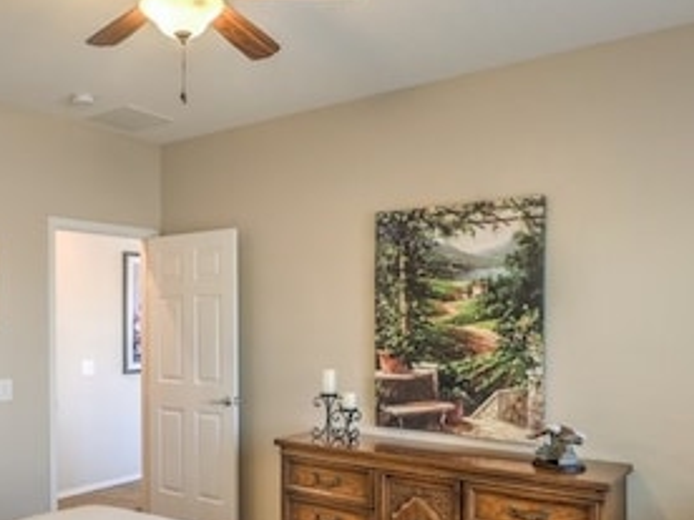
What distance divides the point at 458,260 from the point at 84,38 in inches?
84.1

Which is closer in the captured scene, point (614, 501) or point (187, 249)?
point (614, 501)

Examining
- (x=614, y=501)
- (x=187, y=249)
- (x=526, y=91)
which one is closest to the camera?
(x=614, y=501)

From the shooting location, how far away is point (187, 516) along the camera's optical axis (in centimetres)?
445

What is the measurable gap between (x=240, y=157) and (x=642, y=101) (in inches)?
89.5

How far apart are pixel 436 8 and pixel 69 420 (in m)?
4.31

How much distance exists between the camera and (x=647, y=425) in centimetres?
346

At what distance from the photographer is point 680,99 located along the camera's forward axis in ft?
11.6

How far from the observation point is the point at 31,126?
4.17 m

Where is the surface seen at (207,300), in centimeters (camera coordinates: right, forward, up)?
(-91, 453, -26)

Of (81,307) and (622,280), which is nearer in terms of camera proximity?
(622,280)

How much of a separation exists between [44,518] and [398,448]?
1888 mm

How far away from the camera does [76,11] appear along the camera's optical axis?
2925mm

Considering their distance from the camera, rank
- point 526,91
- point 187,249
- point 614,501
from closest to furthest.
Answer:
1. point 614,501
2. point 526,91
3. point 187,249

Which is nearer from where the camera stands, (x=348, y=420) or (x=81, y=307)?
(x=348, y=420)

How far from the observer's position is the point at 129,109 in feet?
13.8

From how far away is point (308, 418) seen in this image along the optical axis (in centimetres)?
431

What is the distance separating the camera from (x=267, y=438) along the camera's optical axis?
4448mm

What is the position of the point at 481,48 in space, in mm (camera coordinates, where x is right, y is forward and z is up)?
(585, 3675, 962)

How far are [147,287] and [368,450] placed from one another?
2.11m

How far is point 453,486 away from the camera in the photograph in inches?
130

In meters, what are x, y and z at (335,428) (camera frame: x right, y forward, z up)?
(-0.08, 4.05, -0.96)

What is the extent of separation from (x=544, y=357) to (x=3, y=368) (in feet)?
9.66
